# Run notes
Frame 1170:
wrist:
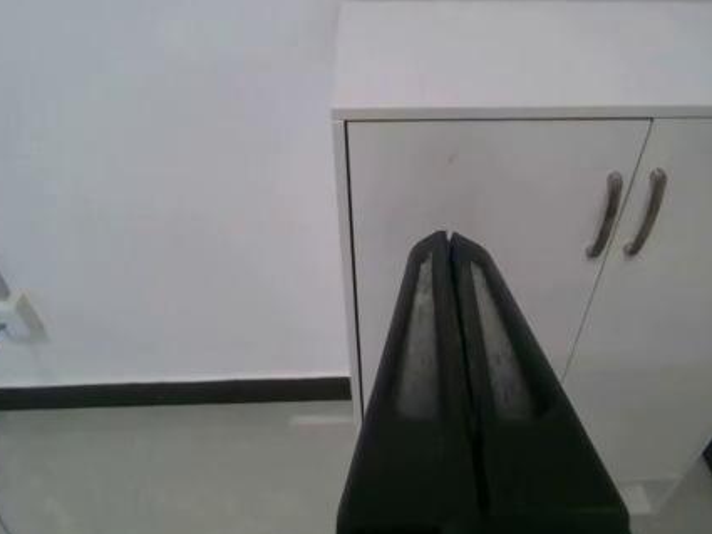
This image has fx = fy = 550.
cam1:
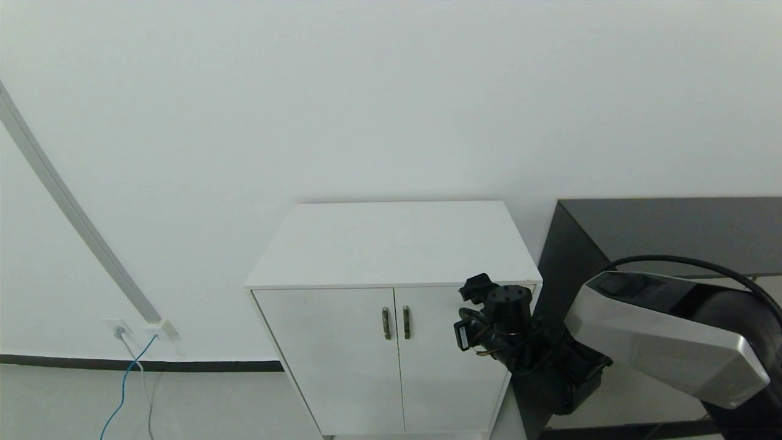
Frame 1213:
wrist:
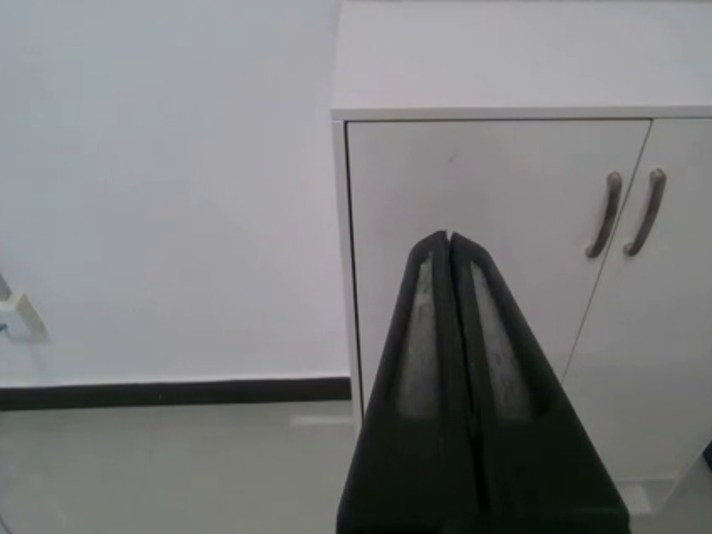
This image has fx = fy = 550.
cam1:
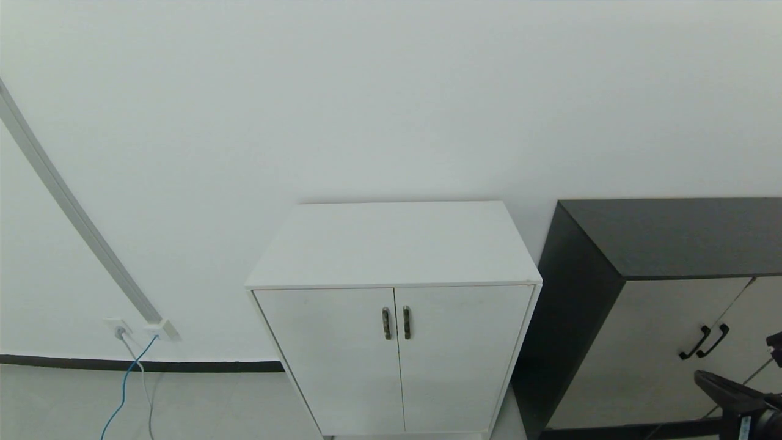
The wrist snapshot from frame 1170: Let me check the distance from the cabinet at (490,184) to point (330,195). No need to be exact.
329 mm

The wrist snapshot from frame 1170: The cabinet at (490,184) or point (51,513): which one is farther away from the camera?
point (51,513)

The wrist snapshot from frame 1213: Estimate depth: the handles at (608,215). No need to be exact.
416 mm

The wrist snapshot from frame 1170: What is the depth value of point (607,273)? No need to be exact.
465 mm

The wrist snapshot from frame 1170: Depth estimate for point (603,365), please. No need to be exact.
554 mm

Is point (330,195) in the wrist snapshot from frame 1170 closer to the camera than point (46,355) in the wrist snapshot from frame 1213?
yes

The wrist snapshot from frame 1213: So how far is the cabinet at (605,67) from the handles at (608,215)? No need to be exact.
113 mm

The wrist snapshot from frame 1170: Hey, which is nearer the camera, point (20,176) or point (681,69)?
point (681,69)

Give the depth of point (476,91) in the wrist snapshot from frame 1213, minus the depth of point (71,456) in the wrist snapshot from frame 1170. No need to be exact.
-567 mm

